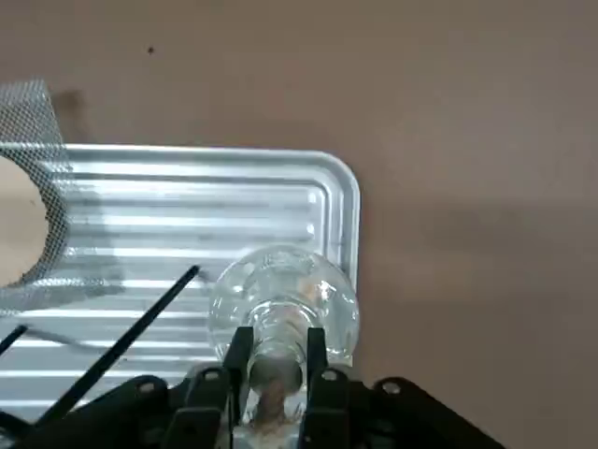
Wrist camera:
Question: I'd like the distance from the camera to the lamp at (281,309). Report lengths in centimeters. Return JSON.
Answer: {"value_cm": 16.5}

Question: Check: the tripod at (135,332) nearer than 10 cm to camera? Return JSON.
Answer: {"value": false}

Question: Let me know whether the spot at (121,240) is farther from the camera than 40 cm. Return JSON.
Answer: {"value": false}

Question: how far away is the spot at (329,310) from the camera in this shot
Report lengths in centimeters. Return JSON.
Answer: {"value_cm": 18.2}

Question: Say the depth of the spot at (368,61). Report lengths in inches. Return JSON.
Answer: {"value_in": 8.6}

